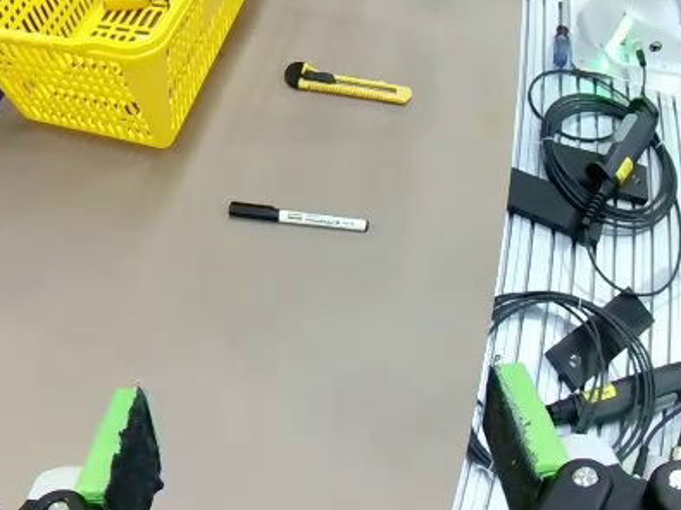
Give the depth of the basket near (97, 92) relative to the camera. Use inches. Leave out the unit.
=> 21.2
If I'm looking through this camera, how far away is the point at (268, 173), in inches? Leave out the unit.
=> 25.0
How far is the point at (268, 173) away from the point at (126, 47), in inches? Leave out the unit.
=> 8.5
Give me the range from the camera to the point at (676, 95). Use inches. Leave out the unit.
=> 36.0
